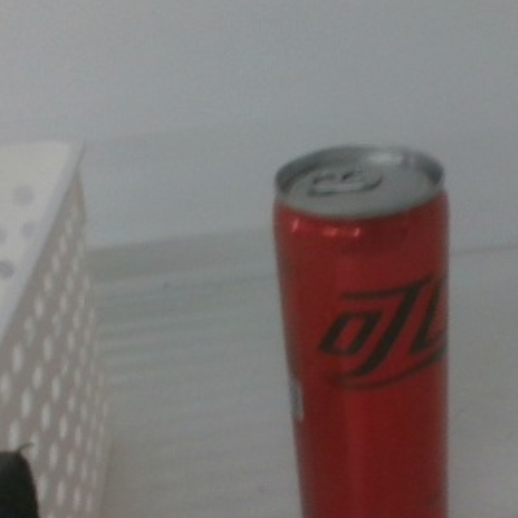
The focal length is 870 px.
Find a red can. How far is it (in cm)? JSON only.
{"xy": [359, 215], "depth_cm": 25.3}
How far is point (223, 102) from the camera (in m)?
0.49
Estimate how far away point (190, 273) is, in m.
0.54
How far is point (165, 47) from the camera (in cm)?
47.2
